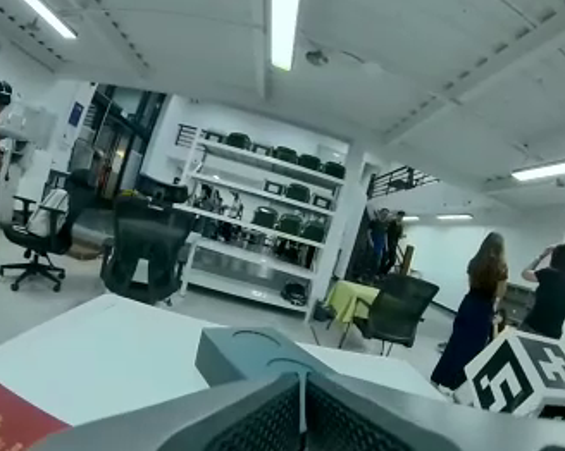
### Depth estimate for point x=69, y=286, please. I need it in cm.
I'd say 211.9 centimeters.

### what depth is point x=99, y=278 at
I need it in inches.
103.0 inches or so.

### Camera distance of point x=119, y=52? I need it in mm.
Approximately 2813 millimeters.

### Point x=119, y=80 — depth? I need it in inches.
I'd say 138.8 inches.

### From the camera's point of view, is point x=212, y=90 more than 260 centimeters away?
Yes.

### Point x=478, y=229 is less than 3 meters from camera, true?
No.

